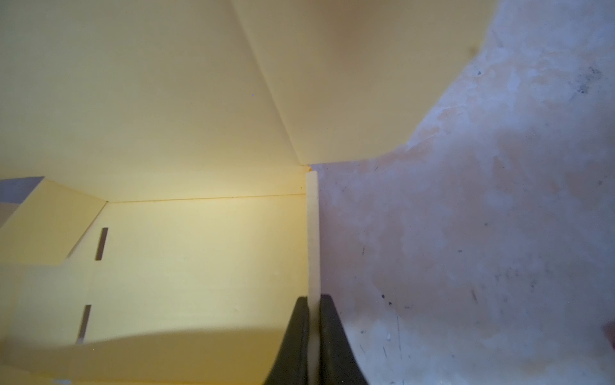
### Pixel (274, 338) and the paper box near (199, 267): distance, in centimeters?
~6.2 cm

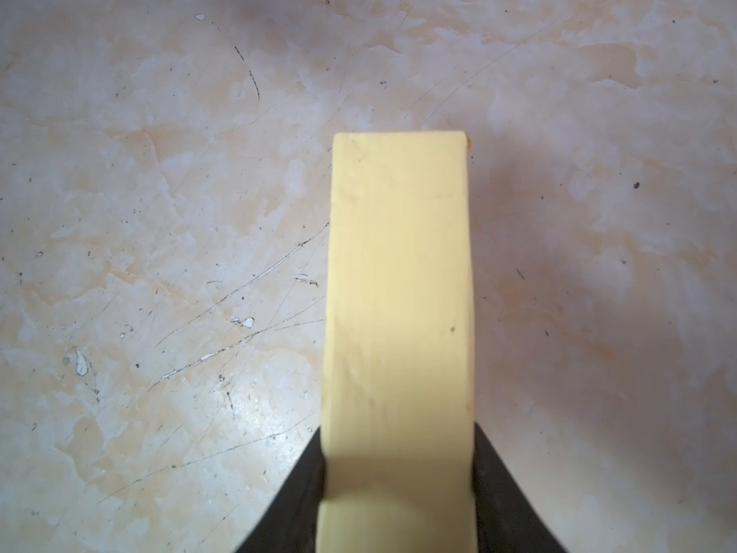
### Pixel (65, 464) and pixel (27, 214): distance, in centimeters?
~16.9 cm

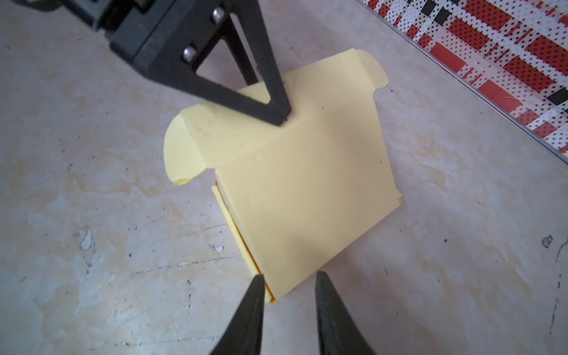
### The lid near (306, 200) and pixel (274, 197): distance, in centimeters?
~2.7 cm

